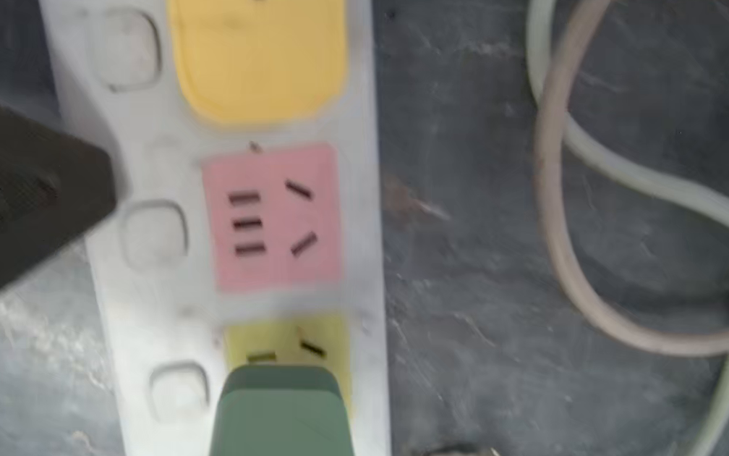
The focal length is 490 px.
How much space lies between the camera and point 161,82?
112mm

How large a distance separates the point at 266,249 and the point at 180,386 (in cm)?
4.3

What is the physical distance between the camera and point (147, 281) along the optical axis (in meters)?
0.118

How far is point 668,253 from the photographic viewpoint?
0.199 m

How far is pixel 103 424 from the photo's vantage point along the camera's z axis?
0.486 ft

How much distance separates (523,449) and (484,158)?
10.6 cm

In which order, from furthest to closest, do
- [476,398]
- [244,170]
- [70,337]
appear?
[476,398] > [70,337] > [244,170]

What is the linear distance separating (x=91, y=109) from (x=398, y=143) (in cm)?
9.3

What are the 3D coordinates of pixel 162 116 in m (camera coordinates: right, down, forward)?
(-0.050, -0.025, 0.113)

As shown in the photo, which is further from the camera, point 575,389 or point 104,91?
point 575,389

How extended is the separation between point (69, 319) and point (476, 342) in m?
0.141

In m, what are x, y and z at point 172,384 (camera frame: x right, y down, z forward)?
(-0.053, 0.040, 0.125)

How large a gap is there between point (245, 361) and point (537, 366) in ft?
0.376

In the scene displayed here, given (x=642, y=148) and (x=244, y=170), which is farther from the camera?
(x=642, y=148)

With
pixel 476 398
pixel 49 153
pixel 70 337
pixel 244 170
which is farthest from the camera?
pixel 476 398

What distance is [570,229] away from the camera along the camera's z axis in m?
0.187

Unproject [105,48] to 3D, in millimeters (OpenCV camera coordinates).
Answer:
(-61, -40, 108)

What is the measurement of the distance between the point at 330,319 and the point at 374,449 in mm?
43

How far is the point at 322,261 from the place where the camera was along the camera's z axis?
13.1 cm

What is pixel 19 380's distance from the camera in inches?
5.44

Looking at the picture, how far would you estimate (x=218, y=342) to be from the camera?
126 millimetres

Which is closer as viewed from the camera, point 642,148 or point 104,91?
point 104,91

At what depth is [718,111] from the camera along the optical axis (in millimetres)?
194
